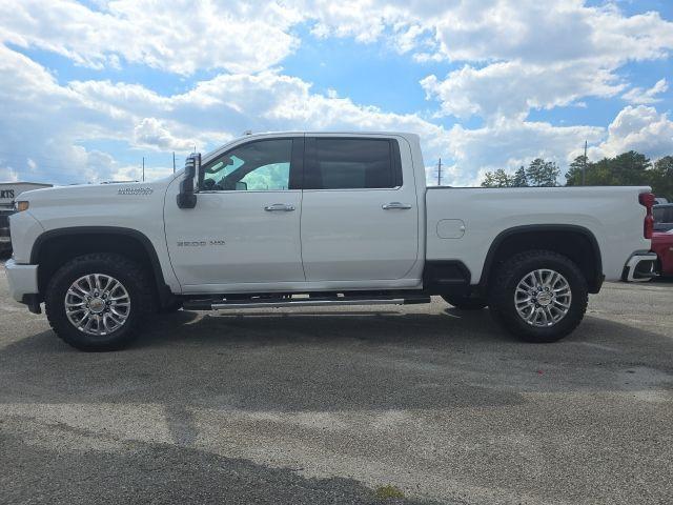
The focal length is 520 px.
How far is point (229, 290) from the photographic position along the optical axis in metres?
5.19

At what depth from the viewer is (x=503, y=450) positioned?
117 inches

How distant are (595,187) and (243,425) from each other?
13.8ft

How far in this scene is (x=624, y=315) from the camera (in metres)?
6.91

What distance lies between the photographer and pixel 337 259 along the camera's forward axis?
5148 millimetres

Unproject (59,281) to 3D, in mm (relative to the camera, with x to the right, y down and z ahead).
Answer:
(-2616, 273, 4938)

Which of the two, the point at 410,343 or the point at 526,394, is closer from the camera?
the point at 526,394

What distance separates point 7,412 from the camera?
3.55 metres

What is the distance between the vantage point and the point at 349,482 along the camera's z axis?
2645mm

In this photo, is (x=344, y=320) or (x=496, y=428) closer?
(x=496, y=428)

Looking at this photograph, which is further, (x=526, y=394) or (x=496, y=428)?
(x=526, y=394)

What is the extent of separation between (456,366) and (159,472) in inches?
107

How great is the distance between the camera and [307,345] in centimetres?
525

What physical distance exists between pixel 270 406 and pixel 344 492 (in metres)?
1.22

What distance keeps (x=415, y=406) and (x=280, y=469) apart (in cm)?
121

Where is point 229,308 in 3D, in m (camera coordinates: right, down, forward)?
(-1.03, 0.54, 5.05)

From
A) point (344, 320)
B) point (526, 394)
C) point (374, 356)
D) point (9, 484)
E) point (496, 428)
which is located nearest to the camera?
point (9, 484)

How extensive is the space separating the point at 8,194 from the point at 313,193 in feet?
130

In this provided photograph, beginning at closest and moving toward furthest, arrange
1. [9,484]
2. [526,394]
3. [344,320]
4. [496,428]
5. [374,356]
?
[9,484], [496,428], [526,394], [374,356], [344,320]

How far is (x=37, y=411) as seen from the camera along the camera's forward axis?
3.58m

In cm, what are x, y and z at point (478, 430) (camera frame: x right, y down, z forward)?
(88, 110, 324)

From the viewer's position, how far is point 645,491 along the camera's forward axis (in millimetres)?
2529

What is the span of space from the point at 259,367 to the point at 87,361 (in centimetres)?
162
